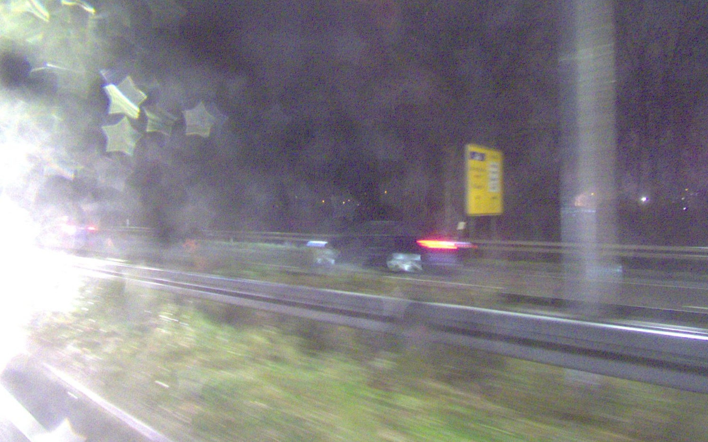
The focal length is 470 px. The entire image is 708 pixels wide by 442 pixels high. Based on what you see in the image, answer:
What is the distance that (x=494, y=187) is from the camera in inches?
647

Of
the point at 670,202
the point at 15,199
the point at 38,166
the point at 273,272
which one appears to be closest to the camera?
the point at 273,272

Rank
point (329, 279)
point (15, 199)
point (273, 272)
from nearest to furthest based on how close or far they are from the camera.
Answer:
point (273, 272) < point (329, 279) < point (15, 199)

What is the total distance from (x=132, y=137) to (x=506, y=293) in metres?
78.8

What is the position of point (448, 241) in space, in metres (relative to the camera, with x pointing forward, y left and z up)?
(11.36, -2.26, -0.49)

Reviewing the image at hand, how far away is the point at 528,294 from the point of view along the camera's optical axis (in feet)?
28.9

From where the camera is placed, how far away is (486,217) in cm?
1589

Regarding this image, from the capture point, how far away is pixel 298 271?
5394mm

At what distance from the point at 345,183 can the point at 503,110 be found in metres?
13.1

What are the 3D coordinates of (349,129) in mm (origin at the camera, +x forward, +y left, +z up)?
(36752, 341, 6996)

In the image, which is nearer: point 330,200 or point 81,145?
point 330,200

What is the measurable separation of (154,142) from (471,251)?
64.6 metres

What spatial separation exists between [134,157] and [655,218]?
252ft

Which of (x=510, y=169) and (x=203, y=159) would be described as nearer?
(x=510, y=169)

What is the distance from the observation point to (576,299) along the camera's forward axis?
8.29m

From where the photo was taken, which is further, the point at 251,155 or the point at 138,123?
the point at 138,123

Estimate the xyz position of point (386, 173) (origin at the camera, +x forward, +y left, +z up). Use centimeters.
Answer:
(2814, -194, 279)

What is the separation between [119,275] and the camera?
683 centimetres

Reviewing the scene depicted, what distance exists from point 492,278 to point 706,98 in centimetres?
3094

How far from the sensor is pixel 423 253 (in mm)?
11769

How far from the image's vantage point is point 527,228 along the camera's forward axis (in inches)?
703

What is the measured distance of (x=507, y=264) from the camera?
13653 millimetres

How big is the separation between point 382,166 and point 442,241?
19942 mm
